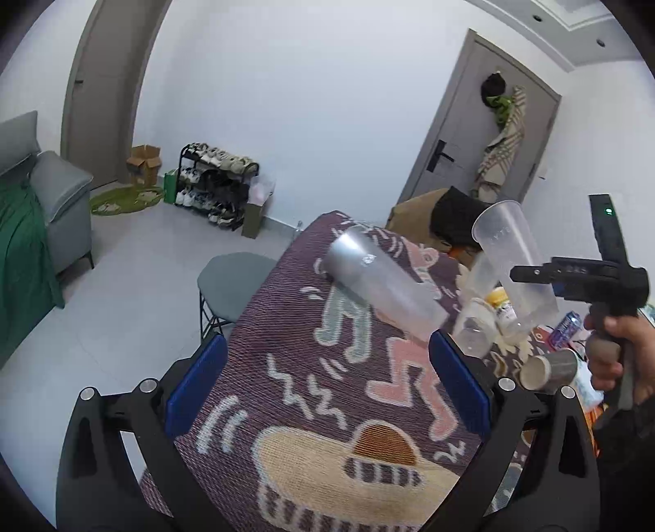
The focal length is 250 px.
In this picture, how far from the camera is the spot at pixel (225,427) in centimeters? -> 15.3
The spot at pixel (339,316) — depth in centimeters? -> 32.7
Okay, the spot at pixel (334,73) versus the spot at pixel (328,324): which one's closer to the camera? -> spot at pixel (328,324)
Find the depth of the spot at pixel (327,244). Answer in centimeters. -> 44.9
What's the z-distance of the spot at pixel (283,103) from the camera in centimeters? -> 152.2
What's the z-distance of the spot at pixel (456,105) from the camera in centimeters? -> 130.0
